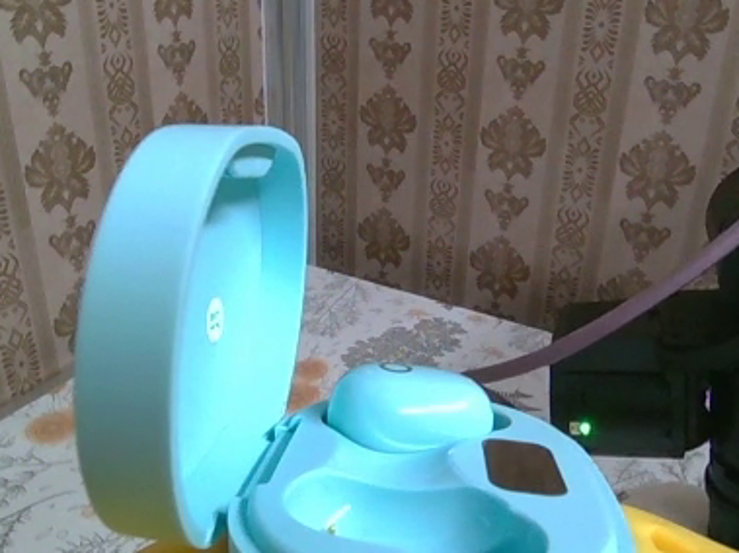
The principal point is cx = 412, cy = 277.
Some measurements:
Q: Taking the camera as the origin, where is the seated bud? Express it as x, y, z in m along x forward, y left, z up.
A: 0.090, 0.001, -0.015
